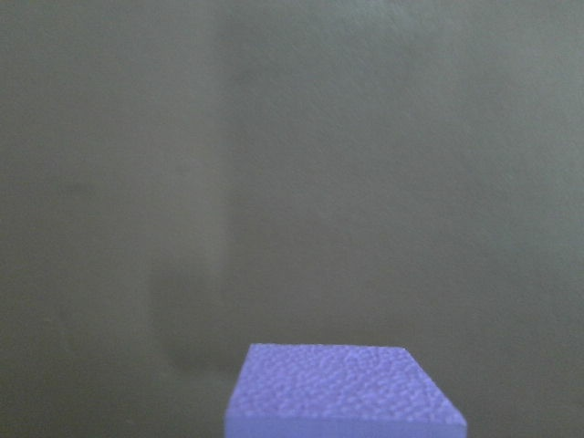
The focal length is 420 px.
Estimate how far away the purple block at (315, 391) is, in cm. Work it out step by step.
Actual size ≈ 6.2 cm
Opposite edges: (234, 391), (440, 391)
Apparent size = 440 - 234 = 206 px
Depth = focal length × actual size / apparent size = 420 × 6.2 / 206 = 12.6 cm
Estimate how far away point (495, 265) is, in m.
0.17
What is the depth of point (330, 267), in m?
0.18
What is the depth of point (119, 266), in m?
0.18
